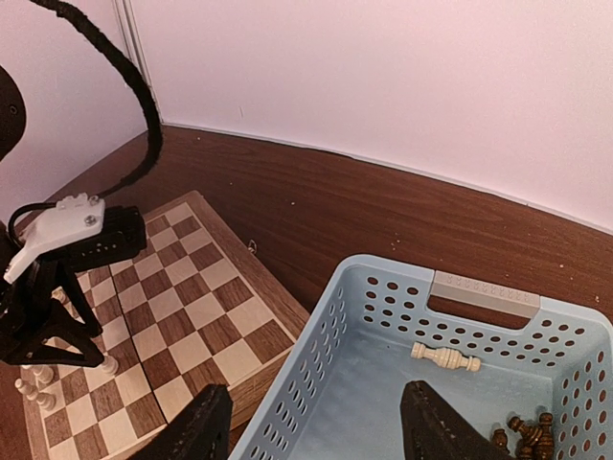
Question: Can you tell me which is farther away, the surface at (243, 253) or the light-blue basket at pixel (308, 384)? Answer in a sentence.
Answer: The surface at (243, 253), it's more distant.

Question: Under 200 mm from the camera, the surface at (510, 71)?
Answer: Nope

Question: How distant is the light-blue basket at pixel (308, 384) from the surface at (185, 427)? Tell me briefly.
Answer: About 151 mm, straight-line.

